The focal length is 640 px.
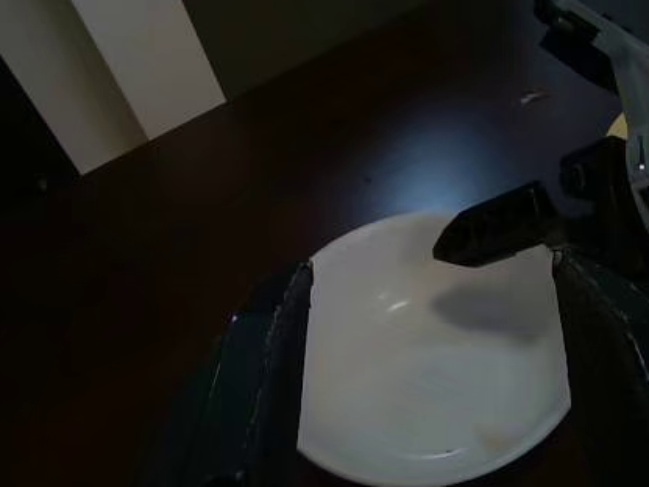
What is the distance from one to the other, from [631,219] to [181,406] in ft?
0.678

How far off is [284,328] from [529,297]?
25.2cm

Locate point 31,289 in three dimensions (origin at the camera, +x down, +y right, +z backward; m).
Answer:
(0.033, -0.215, -0.491)

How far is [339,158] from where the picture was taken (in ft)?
1.640

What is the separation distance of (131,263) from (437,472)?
0.291m

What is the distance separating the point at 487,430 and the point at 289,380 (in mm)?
211

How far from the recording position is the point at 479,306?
0.331 metres

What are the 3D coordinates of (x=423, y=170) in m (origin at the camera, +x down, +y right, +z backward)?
(-0.052, 0.071, -0.451)

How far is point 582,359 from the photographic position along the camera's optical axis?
9.3 cm

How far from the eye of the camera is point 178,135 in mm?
639

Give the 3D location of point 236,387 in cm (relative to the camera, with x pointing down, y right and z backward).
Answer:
(1.7, -1.0, -7.7)

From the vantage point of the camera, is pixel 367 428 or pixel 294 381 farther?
pixel 367 428

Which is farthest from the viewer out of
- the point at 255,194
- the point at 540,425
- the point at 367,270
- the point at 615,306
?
the point at 255,194

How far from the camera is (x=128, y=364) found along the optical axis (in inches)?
15.33

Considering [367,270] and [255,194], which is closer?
[367,270]

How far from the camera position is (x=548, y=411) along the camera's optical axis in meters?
0.266

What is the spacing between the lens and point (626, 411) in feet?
0.248

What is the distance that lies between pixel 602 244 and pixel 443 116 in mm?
278

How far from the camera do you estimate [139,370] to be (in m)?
0.383

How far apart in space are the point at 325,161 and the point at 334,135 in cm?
4.0

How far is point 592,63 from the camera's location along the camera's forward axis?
260mm

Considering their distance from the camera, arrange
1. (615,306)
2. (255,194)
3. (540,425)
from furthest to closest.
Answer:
(255,194)
(540,425)
(615,306)

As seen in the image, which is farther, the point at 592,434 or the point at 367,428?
the point at 367,428
